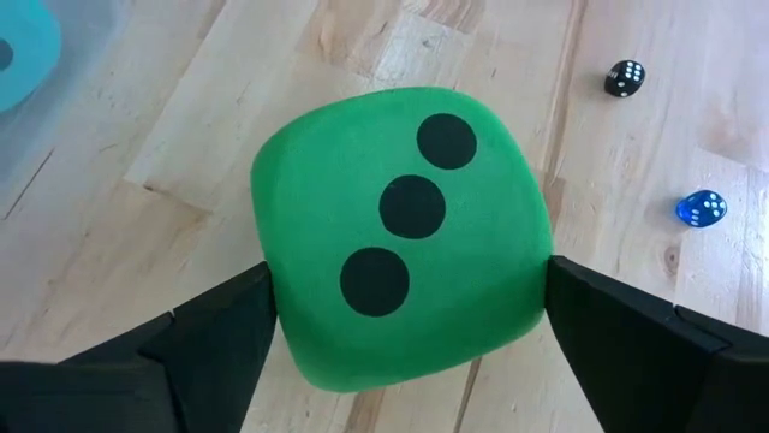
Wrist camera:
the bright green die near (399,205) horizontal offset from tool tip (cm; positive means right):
-0.6
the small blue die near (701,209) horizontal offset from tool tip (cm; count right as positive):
14.5
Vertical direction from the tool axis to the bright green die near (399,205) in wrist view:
up
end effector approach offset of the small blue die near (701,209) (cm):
8.3
